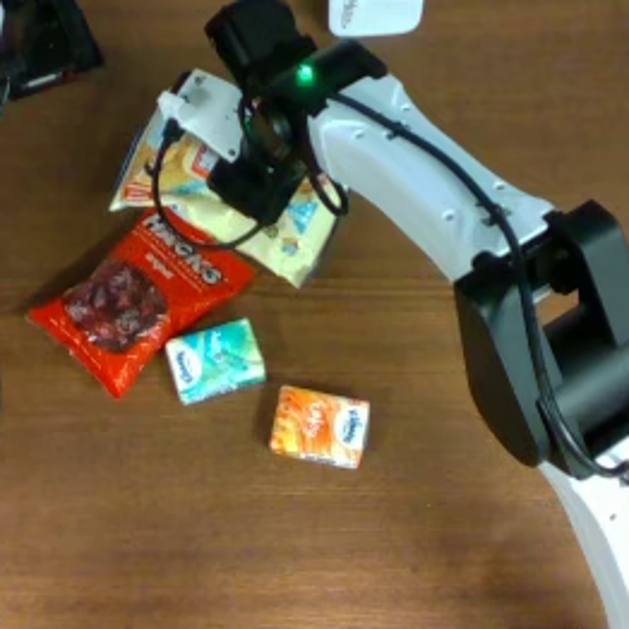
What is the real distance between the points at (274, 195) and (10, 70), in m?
0.26
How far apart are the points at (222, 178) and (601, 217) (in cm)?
36.8
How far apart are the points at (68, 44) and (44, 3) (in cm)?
3.2
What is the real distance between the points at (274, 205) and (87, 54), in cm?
20.6
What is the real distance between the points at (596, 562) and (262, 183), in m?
0.38
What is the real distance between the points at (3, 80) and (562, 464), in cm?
41.7
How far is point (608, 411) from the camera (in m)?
0.59
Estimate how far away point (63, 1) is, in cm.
76.0
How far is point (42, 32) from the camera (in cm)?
72.4
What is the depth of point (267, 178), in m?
0.86
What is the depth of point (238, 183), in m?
0.87
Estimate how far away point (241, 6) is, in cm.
76.9
